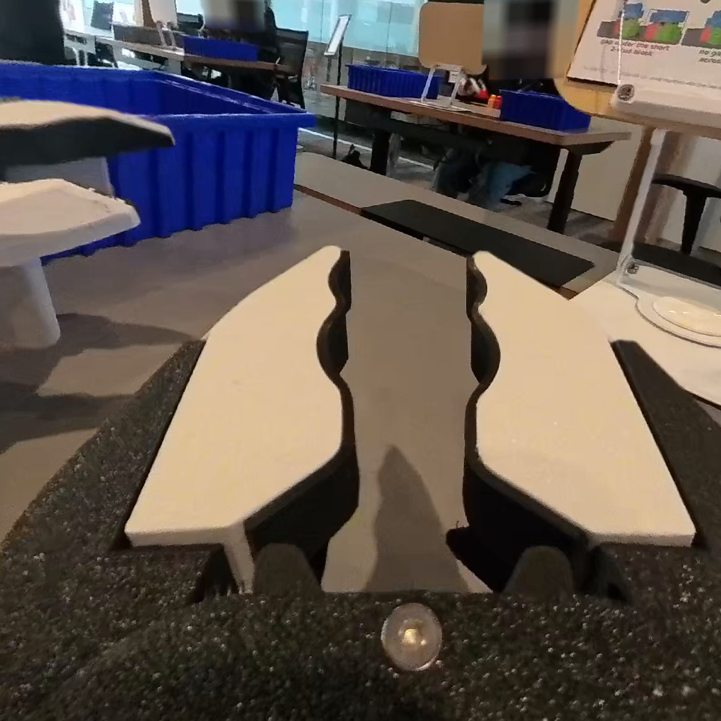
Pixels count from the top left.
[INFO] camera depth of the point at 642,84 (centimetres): 32.7
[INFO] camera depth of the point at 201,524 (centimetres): 6.8
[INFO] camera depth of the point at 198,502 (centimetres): 7.1
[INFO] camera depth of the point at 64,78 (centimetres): 53.5
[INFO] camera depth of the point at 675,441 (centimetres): 7.1
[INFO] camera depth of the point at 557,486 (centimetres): 6.7
